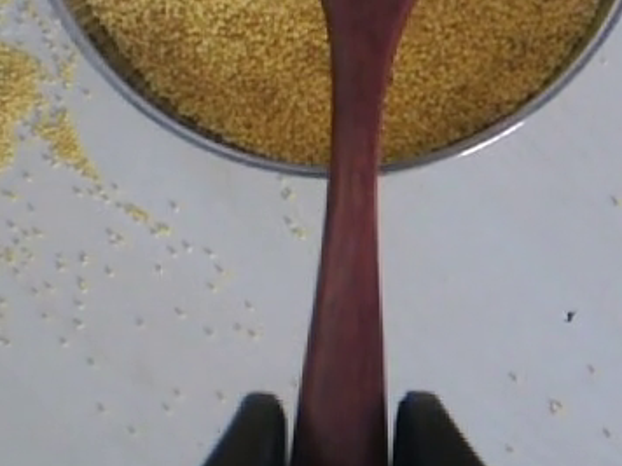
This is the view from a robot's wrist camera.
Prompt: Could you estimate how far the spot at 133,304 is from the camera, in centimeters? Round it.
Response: Roughly 26 cm.

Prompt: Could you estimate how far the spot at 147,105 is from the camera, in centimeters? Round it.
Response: Roughly 19 cm.

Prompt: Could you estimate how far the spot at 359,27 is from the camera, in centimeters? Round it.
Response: Roughly 13 cm.

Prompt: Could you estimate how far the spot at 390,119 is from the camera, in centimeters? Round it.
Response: Roughly 20 cm.

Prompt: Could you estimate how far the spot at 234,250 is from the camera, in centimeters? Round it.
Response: Roughly 26 cm.

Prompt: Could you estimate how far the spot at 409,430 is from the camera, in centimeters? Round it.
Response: Roughly 10 cm.

